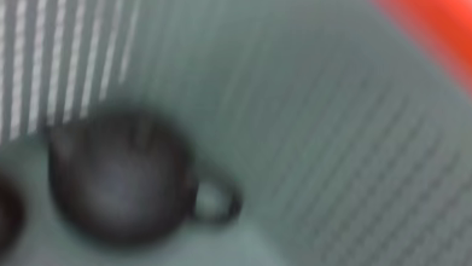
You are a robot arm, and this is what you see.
- Could you tell me the width of the black teapot near (127, 180), in centimetres?
= 7.5
